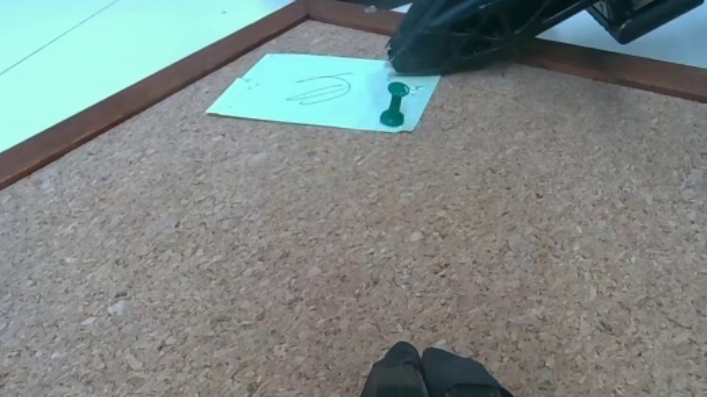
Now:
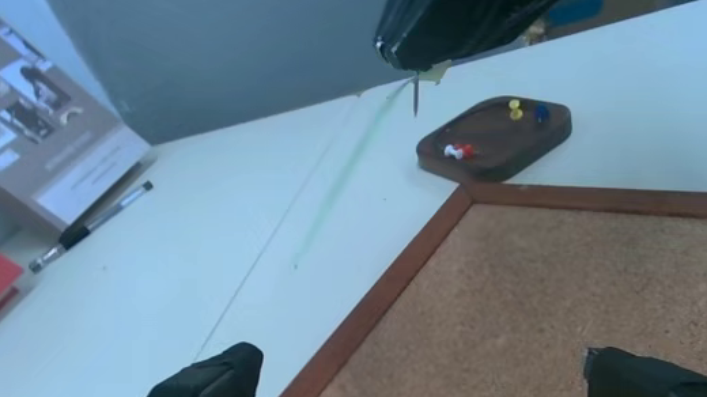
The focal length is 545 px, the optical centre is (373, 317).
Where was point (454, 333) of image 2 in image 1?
[208, 143]
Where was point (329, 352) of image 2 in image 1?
[44, 142]
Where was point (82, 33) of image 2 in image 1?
out of view
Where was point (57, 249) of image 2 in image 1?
out of view
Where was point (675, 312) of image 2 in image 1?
[477, 155]
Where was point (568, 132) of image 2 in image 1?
out of view
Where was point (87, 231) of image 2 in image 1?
out of view
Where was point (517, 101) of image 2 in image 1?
out of view
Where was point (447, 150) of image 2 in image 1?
out of view
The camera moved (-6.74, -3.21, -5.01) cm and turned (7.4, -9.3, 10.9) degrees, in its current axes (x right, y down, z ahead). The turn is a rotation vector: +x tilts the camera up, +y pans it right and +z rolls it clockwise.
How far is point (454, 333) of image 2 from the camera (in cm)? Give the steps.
Same point in image 1: (208, 143)
Lens distortion: small
With the camera's turn undone = (208, 143) rotated by (-7.4, 9.3, -10.9) degrees = (282, 246)
Shift in x = 282 − 454 = -172 px
Pixels from centre = 282 − 373 = -91 px
Depth = (focal length × move right − pixels from centre × move ahead) / shift = (545 × (-6.74) − (-91) × (-5.01)) / (-172) = (-3673.3 − 455.91) / (-172) = -4129.21 / (-172) = 24.0 cm
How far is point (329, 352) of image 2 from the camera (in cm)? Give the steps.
Same point in image 1: (44, 142)
Lens distortion: small
With the camera's turn undone = (44, 142) rotated by (-7.4, 9.3, -10.9) degrees = (143, 277)
Shift in x = 143 − 329 = -186 px
Pixels from centre = 143 − 373 = -230 px
Depth = (focal length × move right − pixels from centre × move ahead) / shift = (545 × (-6.74) − (-230) × (-5.01)) / (-186) = (-3673.3 − 1152.3) / (-186) = -4825.6 / (-186) = 25.9 cm
